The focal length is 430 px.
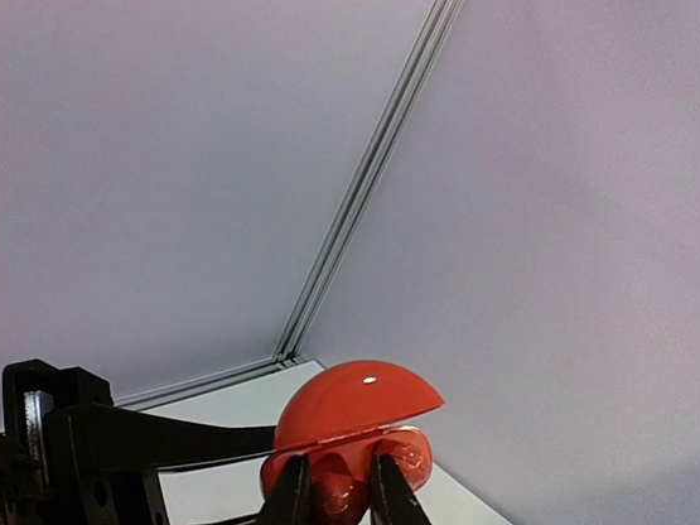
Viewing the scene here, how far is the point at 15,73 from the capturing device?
0.874 ft

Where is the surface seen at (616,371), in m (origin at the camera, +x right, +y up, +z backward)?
(0.384, -0.159, -0.528)

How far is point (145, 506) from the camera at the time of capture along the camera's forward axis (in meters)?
0.120

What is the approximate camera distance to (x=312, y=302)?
822 millimetres

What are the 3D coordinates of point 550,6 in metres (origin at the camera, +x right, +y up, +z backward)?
(0.321, 0.399, -0.547)

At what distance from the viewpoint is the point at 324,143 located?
63.8 centimetres

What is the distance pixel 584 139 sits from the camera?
542mm

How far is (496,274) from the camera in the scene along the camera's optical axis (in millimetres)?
632

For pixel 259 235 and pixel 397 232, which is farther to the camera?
pixel 397 232

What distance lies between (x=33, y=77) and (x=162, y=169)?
0.188 metres

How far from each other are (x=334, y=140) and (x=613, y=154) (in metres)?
0.420

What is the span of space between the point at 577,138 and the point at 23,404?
0.660 meters

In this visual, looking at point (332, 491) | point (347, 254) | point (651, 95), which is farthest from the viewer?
point (347, 254)

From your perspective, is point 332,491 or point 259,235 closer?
point 332,491

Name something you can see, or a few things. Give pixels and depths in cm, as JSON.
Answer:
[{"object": "raised lid", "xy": [357, 407], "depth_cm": 9.5}, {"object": "red earbud", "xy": [338, 505], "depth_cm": 8.4}]

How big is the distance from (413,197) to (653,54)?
456mm

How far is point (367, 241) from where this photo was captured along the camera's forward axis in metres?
0.763

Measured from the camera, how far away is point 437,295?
0.690m
